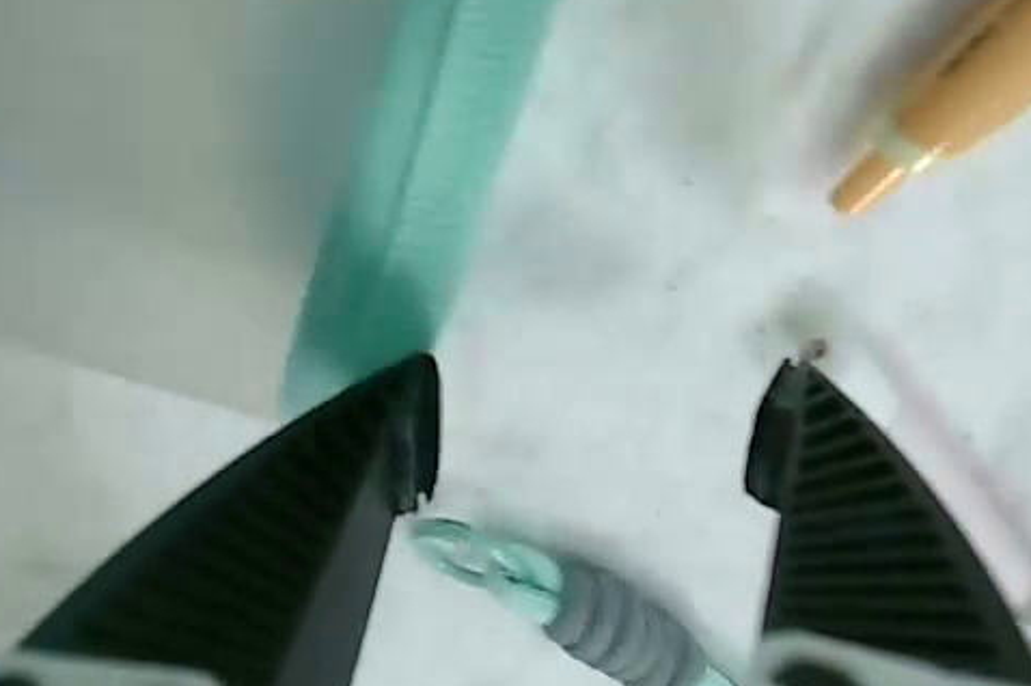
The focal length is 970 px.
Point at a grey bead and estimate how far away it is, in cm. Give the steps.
Position in the image: (605, 622)
Opposite edges: (562, 595), (697, 683)
Size in pixels = sqrt((697 - 562)**2 + (683 - 595)**2) = 161 px
True size ~ 3.3 cm
Distance from the camera = focal length * true size / size in pixels = 970 * 3.3 / 161 = 19.9 cm
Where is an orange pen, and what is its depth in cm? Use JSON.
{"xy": [993, 52], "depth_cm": 11.8}
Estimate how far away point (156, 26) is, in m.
0.131
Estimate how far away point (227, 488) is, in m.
0.103
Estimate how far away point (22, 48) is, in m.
0.136
